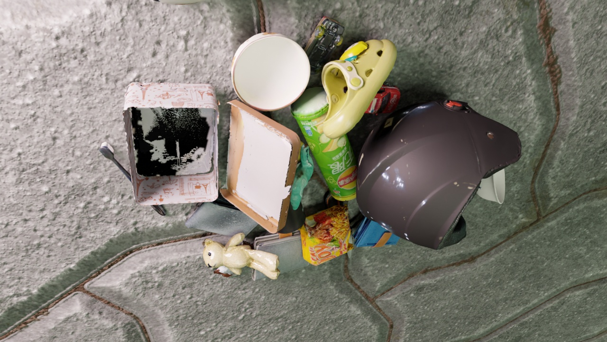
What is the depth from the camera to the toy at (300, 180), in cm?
72.7
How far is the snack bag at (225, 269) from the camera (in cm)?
89.3
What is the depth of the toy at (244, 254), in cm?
83.2
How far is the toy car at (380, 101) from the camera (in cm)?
73.4
